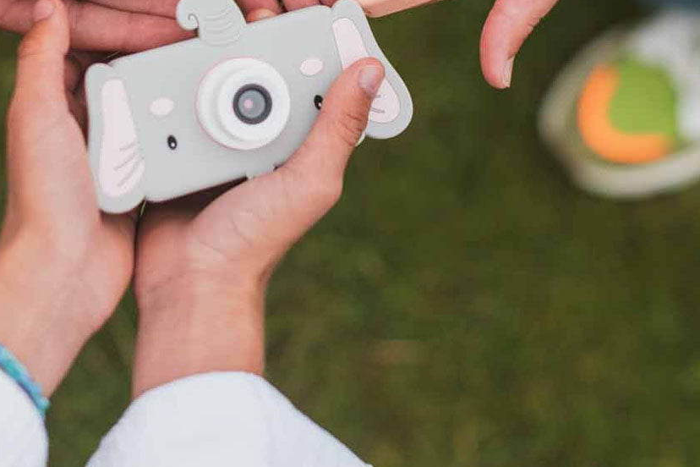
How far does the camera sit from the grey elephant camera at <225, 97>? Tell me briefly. 554 mm.
